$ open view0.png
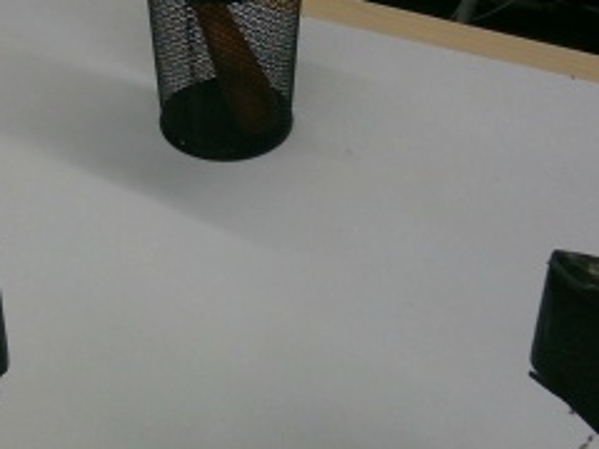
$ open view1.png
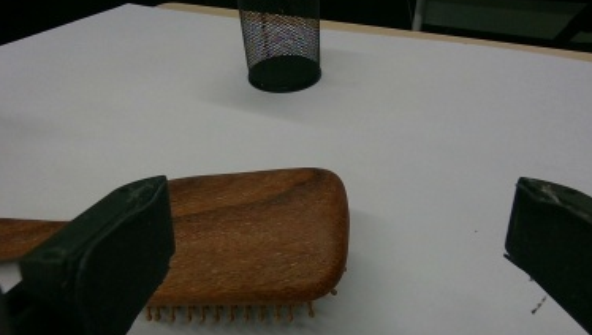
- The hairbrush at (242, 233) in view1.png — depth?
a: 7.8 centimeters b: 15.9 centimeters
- b: 15.9 centimeters
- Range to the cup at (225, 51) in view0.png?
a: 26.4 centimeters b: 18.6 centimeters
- a: 26.4 centimeters
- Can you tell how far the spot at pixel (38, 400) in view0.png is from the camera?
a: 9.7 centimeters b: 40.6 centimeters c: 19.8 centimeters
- c: 19.8 centimeters
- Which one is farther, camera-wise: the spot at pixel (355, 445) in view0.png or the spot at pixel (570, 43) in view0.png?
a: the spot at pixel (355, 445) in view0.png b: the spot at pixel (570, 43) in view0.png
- b: the spot at pixel (570, 43) in view0.png
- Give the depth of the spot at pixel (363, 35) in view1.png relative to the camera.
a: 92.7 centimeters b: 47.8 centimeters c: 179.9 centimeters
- b: 47.8 centimeters
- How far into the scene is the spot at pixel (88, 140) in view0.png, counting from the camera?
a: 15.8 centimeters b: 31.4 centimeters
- b: 31.4 centimeters
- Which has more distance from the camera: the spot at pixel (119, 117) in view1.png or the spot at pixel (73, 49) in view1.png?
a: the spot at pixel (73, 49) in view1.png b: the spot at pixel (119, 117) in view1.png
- a: the spot at pixel (73, 49) in view1.png
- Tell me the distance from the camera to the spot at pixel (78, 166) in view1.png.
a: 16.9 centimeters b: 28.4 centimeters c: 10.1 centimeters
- b: 28.4 centimeters
